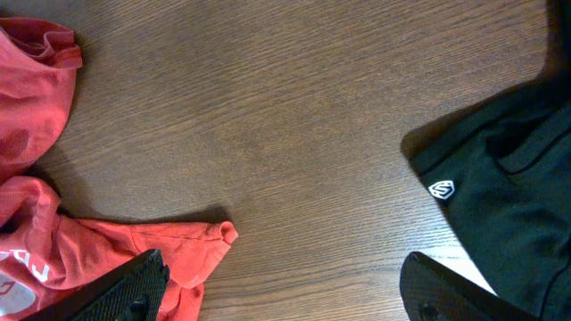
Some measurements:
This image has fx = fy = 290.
[INFO] the spot at (381, 163) observed depth: 9.2 inches.
[INFO] the spot at (391, 270) camera distance: 9.6 inches.
[INFO] range the spot at (495, 238) to the spot at (318, 152): 5.9 inches.
[INFO] the spot at (318, 152) distance from viewpoint: 9.5 inches.
[INFO] range the spot at (381, 163) to the spot at (391, 270): 3.6 inches.
